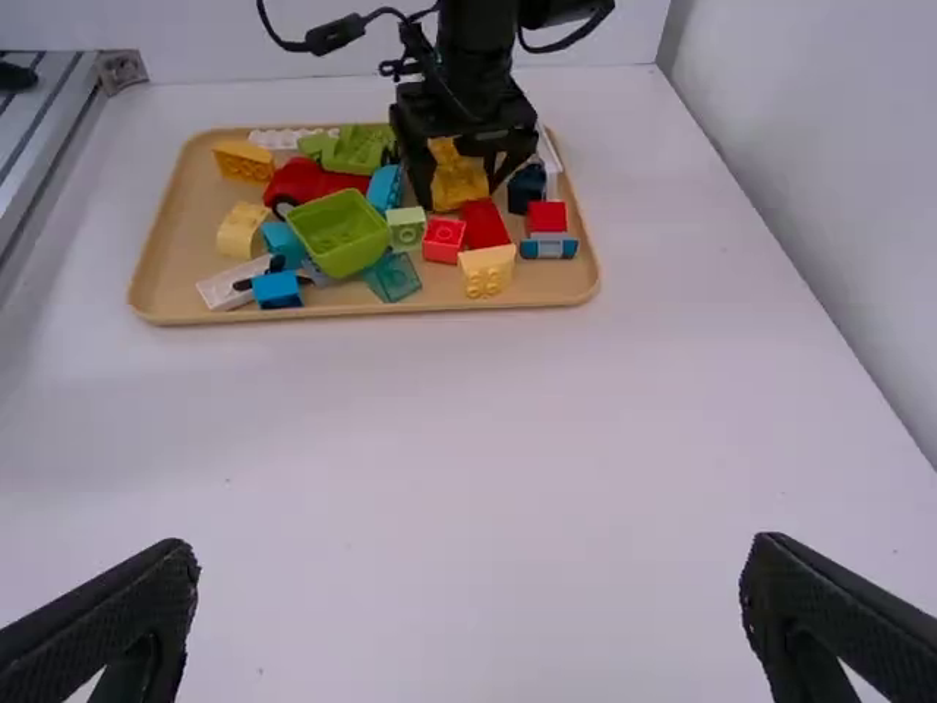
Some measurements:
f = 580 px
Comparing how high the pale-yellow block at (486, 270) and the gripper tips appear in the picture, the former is higher.
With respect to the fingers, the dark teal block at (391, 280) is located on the left.
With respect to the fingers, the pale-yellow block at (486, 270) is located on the right.
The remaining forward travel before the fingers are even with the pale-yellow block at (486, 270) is 0.365 m.
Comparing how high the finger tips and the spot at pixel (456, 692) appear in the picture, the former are higher.
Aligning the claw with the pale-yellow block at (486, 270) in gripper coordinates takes 0.010 m to the right and 0.062 m down.
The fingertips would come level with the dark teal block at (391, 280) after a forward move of 0.374 m.
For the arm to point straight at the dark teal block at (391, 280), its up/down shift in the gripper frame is 0.073 m down.
